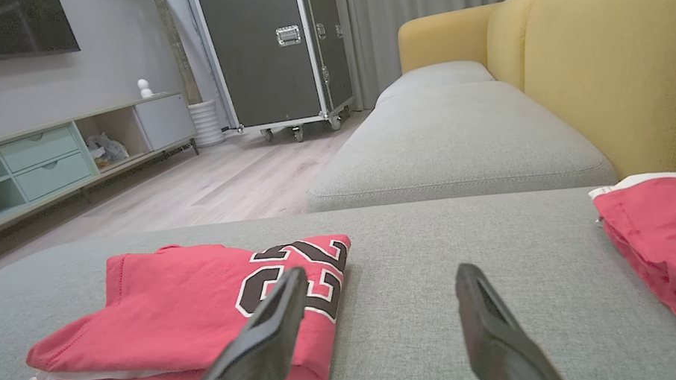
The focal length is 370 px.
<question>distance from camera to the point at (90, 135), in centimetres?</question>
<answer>264</answer>
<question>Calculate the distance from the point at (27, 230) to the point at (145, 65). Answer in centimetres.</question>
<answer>163</answer>
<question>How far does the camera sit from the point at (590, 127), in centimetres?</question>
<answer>72</answer>
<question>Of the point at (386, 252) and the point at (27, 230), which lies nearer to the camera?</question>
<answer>point at (386, 252)</answer>
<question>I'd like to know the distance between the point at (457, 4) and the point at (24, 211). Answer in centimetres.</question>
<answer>328</answer>
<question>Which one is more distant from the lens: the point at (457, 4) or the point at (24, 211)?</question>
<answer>point at (457, 4)</answer>
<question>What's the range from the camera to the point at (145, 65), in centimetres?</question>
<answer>322</answer>
